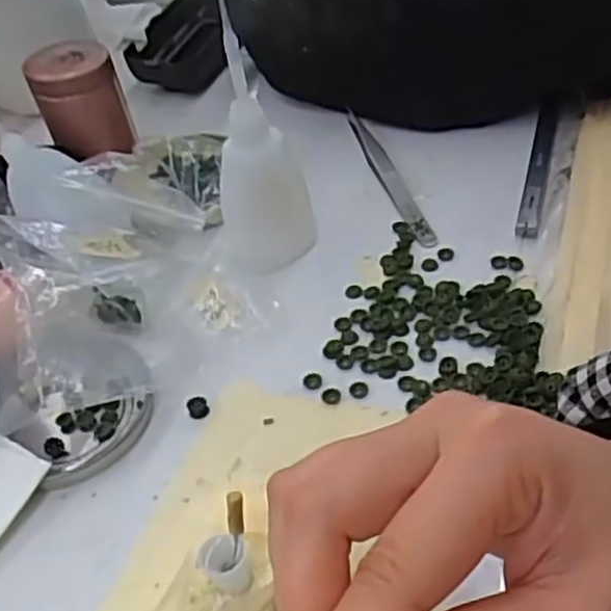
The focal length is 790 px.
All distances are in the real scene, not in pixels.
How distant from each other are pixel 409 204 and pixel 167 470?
0.632 ft

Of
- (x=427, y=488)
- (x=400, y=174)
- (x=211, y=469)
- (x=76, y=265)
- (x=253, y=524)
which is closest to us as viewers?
(x=427, y=488)

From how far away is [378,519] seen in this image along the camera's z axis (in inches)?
7.04

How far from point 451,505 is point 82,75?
14.01 inches

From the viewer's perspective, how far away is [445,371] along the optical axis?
33.6 cm

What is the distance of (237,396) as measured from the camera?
13.61 inches

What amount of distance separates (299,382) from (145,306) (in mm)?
88

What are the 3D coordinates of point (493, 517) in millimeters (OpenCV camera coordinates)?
(42, 47, 168)

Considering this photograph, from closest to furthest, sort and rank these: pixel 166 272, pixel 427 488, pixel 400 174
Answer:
pixel 427 488
pixel 166 272
pixel 400 174

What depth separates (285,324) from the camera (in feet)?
1.208

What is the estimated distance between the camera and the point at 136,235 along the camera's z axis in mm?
414

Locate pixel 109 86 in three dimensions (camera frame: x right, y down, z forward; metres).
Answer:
(-0.104, -0.117, 0.463)

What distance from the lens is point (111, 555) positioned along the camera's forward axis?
0.987ft

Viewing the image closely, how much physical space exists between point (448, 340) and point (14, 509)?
0.192 metres

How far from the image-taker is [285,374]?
0.351m

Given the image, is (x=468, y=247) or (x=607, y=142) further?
(x=607, y=142)

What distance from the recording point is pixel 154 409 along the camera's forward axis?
13.58 inches

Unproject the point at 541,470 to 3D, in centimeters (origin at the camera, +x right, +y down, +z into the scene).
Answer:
(5.4, 3.8, 17.2)

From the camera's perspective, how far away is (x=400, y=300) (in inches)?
14.71

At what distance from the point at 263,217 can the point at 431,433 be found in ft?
0.748

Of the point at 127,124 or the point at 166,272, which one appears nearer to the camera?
the point at 166,272

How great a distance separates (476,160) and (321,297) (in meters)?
0.140
